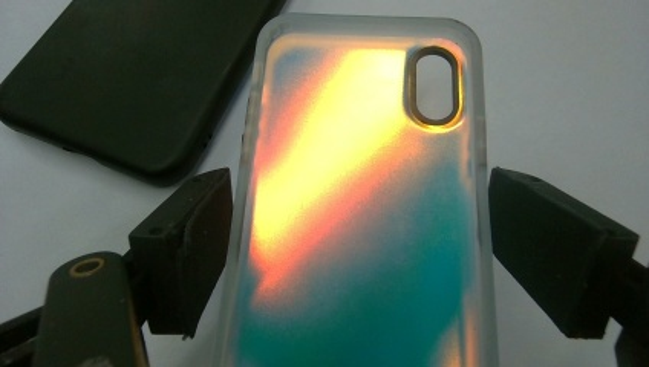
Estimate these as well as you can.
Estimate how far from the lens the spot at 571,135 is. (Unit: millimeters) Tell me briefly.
143 millimetres or so.
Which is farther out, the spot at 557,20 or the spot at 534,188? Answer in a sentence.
It's the spot at 557,20.
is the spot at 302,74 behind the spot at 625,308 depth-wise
Yep
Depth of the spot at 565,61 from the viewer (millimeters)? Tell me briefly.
Maybe 155 millimetres.
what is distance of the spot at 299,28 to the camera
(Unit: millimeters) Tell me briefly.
90 millimetres, roughly.
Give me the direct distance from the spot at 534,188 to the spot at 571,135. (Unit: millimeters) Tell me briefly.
89 millimetres or so.
